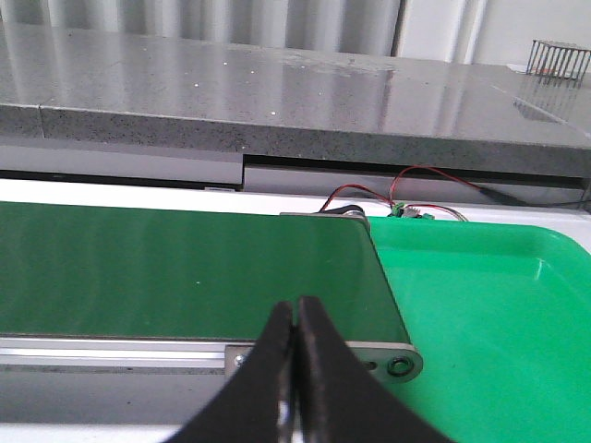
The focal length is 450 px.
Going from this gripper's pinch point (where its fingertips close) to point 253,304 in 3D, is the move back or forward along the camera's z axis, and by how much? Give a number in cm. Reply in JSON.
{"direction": "forward", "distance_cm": 17.0}

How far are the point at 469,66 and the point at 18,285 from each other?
100.3cm

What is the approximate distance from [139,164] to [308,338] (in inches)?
20.00

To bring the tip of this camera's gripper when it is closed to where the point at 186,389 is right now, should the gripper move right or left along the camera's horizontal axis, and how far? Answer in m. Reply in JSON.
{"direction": "left", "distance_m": 0.065}

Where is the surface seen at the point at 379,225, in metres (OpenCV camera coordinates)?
(0.089, 0.015, 0.468)

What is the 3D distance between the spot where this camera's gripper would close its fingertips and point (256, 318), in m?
0.163

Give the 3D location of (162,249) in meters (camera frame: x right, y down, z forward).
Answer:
(-0.094, 0.028, 0.330)

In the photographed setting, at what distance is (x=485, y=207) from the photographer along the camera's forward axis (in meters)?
0.589

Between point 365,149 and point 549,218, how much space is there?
254 millimetres

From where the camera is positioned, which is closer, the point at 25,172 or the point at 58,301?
the point at 58,301

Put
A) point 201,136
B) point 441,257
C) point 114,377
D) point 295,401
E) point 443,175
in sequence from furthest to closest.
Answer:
point 443,175 → point 201,136 → point 441,257 → point 114,377 → point 295,401

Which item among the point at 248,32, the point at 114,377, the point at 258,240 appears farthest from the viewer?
the point at 248,32

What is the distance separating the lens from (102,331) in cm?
25.4

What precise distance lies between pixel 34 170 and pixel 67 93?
101 millimetres

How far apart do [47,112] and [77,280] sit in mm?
294

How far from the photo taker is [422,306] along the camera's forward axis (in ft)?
1.306

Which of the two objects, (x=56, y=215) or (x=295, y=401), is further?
(x=56, y=215)

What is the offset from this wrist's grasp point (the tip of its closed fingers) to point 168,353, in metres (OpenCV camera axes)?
(-0.072, 0.047, 0.137)

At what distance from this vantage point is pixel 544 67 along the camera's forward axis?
1022 millimetres

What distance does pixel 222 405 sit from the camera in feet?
0.229

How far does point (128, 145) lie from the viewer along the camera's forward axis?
52.8 cm

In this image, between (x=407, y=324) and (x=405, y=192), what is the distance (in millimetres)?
246

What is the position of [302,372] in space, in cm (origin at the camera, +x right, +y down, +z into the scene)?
(0.2, 3.2, 9.0)

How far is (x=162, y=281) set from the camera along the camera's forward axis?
0.978 feet

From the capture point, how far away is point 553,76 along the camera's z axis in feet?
3.306

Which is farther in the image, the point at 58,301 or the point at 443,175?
the point at 443,175

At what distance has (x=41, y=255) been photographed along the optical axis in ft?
1.021
